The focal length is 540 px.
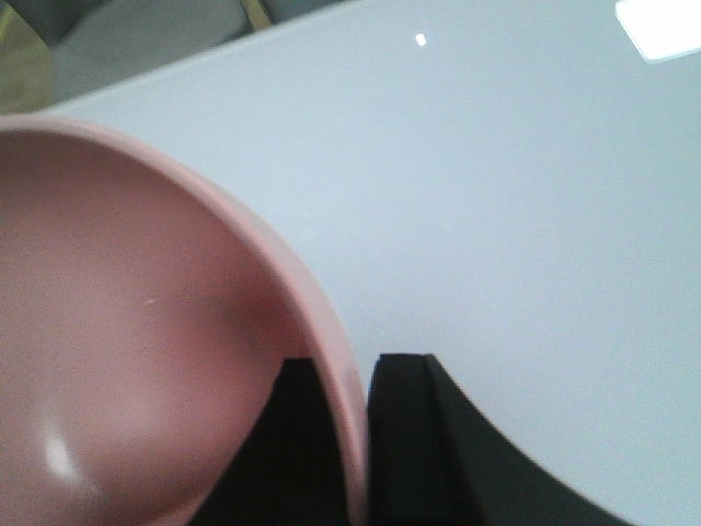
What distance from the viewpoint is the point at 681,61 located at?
38.1 cm

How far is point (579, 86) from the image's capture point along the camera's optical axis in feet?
1.304

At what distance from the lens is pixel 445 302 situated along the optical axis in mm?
343

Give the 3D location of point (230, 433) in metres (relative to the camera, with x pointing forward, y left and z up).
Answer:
(0.149, 0.032, -0.050)

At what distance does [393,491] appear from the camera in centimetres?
7.6

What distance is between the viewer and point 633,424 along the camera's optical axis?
0.277 m

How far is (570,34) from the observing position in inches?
16.77

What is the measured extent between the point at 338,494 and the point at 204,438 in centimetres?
8.7

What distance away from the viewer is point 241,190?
447 mm

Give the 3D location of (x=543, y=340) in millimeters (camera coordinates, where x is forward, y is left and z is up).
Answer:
(312, -113, -52)

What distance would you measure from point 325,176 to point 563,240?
0.602 ft

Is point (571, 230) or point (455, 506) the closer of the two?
point (455, 506)

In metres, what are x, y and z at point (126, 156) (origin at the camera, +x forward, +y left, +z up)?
(0.125, 0.051, 0.022)

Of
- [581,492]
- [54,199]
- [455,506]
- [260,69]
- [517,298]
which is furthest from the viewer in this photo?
[260,69]

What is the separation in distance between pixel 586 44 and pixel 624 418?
28.2 cm

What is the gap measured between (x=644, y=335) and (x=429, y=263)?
5.13 inches

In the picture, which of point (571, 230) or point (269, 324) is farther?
point (571, 230)

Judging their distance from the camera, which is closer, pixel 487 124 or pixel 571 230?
pixel 571 230

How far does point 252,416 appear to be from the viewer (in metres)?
0.146

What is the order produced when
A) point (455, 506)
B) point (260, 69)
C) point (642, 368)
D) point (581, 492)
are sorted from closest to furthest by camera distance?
point (455, 506) < point (581, 492) < point (642, 368) < point (260, 69)

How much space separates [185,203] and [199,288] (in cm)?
2.6

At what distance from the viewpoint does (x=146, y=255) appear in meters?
0.145

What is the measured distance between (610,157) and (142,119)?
0.421 metres
